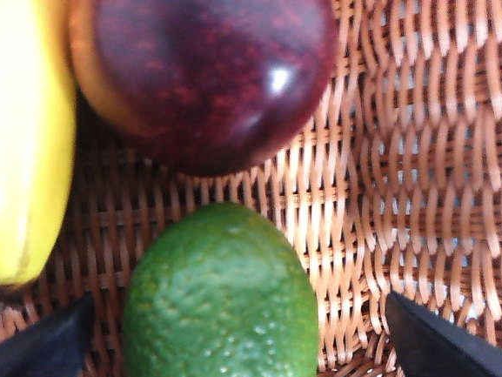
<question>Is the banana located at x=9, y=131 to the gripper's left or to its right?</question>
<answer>Left</answer>
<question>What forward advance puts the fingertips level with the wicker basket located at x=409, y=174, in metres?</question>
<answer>0.027m</answer>
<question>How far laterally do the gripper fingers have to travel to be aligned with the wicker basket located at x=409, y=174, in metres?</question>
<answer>0.057m to the right</answer>
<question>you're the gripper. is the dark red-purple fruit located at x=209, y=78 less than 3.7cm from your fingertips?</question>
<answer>No</answer>
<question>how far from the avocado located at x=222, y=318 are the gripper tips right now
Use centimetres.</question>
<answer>2.5cm</answer>
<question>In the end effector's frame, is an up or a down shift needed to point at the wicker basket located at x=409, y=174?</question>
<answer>Up</answer>
